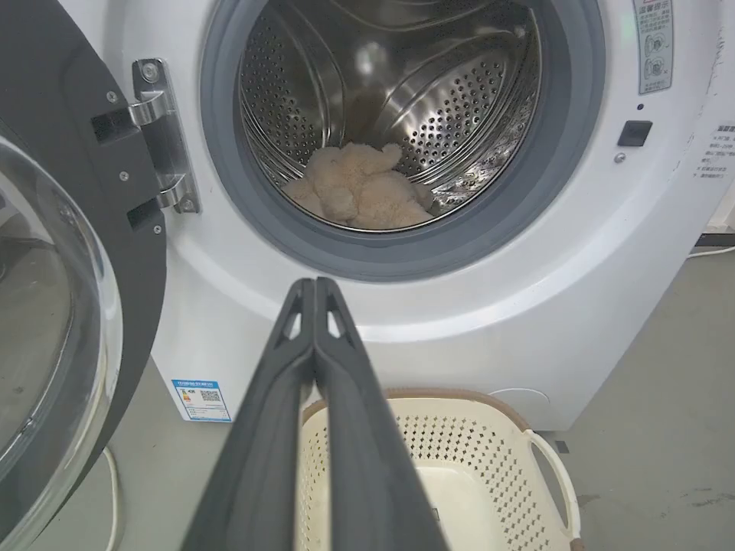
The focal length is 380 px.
between the spot at x=707, y=376 and the spot at x=549, y=223 which is further from camera
The spot at x=707, y=376
distance camera the spot at x=647, y=172
35.7 centimetres
Between the spot at x=541, y=405 and the spot at x=649, y=295, which is nearer the lens?
The spot at x=649, y=295
what is distance of the spot at x=50, y=354 to the camera
25.7 centimetres
Has the spot at x=45, y=76 got more than 8 centimetres of space between it and the camera? Return a boolean.
True
